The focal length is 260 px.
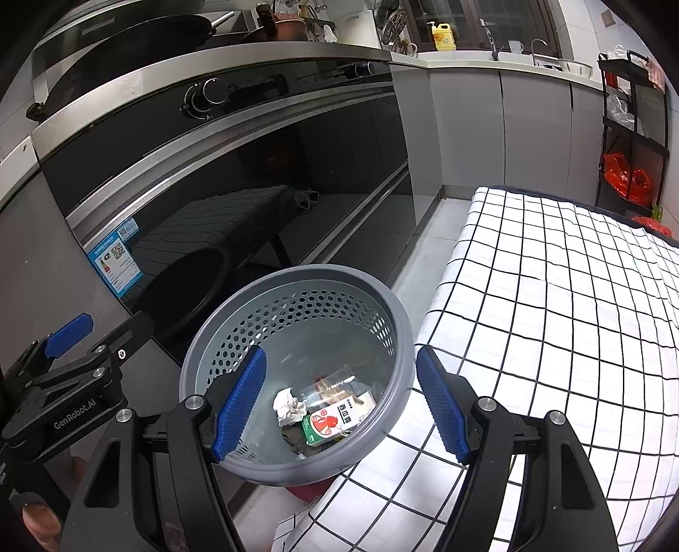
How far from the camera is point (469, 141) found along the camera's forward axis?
103.1 centimetres

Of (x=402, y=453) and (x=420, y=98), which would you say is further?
(x=420, y=98)

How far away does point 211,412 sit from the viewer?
0.07 m

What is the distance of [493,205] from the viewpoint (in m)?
0.40

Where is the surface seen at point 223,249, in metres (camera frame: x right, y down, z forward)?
(-0.168, -0.058, 0.343)

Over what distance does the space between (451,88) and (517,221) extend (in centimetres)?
102.2

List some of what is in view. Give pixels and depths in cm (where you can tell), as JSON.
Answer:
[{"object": "black-and-white checked cloth", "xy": [551, 297], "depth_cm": 23.3}, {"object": "red-and-green carton", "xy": [329, 422], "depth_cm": 37.4}, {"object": "grey perforated waste basket", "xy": [297, 280], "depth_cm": 35.3}, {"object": "clear plastic cup", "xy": [335, 382]}]

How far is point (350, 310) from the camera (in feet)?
1.16

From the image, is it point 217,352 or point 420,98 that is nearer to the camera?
point 217,352

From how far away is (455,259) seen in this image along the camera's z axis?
1.057ft

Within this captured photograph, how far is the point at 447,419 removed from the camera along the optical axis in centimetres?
7.5

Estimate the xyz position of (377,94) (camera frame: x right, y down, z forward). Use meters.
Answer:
(0.102, -0.549, 0.579)

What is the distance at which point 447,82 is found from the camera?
86.3 centimetres

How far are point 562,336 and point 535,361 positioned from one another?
0.05 m

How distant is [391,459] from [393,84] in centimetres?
93.1

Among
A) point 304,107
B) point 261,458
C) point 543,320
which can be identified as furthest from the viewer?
point 304,107

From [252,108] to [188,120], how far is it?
10.9 centimetres

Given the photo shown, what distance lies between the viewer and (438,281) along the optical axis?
906 millimetres
